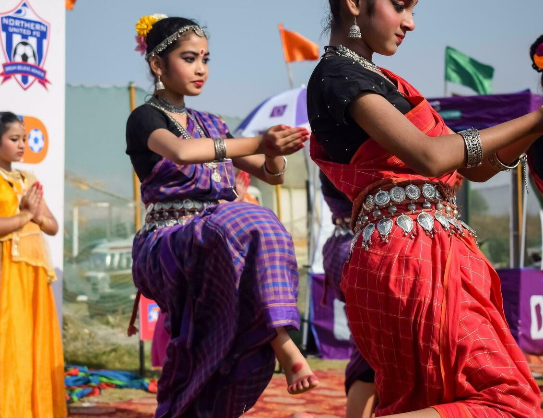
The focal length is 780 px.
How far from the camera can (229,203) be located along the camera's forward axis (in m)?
3.20

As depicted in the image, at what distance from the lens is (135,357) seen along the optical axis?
7.75 m

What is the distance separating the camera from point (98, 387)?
6.05 meters

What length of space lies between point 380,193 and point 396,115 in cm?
25

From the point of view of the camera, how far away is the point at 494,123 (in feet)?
25.2

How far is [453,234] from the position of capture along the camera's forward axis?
7.25ft

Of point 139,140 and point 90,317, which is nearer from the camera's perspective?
point 139,140

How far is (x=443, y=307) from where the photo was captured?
206 cm

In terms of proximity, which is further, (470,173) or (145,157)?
(145,157)

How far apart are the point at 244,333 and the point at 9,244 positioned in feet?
7.18

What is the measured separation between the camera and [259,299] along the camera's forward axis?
9.70 ft

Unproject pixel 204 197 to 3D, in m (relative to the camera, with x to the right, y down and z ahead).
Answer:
(-0.31, -0.05, 3.53)

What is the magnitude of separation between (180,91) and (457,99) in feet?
15.7

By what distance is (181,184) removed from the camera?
3488 millimetres

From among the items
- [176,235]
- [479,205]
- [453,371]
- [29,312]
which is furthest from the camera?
[479,205]

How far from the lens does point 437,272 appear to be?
2.11 m

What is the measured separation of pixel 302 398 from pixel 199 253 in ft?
9.69

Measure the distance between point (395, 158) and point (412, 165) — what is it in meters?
0.12

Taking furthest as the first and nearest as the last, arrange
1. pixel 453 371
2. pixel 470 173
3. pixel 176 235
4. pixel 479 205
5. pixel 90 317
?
pixel 479 205 → pixel 90 317 → pixel 176 235 → pixel 470 173 → pixel 453 371

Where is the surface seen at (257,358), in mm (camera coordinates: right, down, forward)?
(-56, 609, 3174)

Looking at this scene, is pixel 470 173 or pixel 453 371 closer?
pixel 453 371

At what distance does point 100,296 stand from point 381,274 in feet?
21.1

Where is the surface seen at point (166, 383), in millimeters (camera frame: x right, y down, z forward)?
(-453, 749, 3350)
